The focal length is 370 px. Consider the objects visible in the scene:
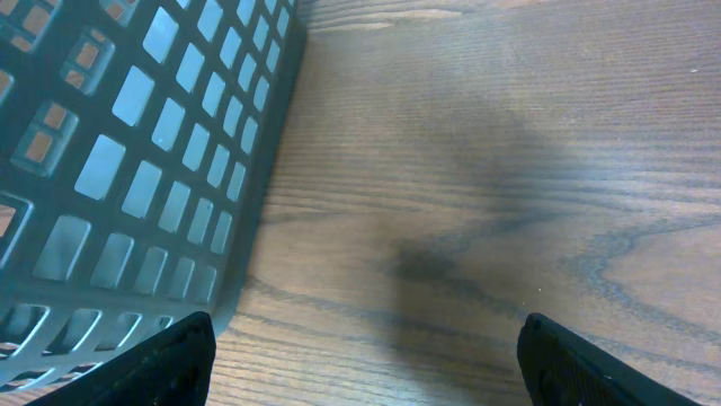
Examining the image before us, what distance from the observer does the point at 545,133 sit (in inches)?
9.53

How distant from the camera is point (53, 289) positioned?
0.128 m

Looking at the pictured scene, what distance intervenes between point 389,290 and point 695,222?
6.90 inches

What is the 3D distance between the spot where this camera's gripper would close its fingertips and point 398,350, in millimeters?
135

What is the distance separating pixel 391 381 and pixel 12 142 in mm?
202

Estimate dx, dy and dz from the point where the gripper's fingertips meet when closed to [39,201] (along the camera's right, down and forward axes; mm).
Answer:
(-108, -35, 27)

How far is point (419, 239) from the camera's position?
0.239m

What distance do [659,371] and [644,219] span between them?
8.0cm

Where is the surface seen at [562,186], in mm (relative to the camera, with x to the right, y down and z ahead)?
(124, -11, 226)

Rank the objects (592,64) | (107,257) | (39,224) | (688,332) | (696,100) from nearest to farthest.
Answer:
1. (39,224)
2. (107,257)
3. (688,332)
4. (696,100)
5. (592,64)

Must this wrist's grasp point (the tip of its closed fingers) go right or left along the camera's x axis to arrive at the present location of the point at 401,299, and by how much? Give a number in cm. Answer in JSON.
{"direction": "right", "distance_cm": 2.5}

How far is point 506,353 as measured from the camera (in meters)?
0.201

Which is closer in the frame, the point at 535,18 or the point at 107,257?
the point at 107,257

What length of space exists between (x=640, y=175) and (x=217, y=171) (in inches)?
9.86

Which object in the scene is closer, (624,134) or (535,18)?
(624,134)

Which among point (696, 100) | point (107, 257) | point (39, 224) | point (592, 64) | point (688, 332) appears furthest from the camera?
point (592, 64)

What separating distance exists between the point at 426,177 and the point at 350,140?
0.068 meters

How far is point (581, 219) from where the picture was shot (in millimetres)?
216

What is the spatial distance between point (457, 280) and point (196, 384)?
0.550 ft

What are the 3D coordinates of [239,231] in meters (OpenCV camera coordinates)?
(-0.086, 0.020, 0.256)

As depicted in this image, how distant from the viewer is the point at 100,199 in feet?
0.483

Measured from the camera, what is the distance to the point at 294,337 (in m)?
0.238

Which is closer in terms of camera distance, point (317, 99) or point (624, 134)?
point (624, 134)

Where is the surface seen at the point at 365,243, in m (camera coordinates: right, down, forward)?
(0.002, 0.027, 0.249)

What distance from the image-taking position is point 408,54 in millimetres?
301

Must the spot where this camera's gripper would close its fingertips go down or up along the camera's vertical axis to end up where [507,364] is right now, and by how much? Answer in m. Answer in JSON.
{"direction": "down", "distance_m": 0.055}

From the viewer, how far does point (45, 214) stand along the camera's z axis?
0.124 m
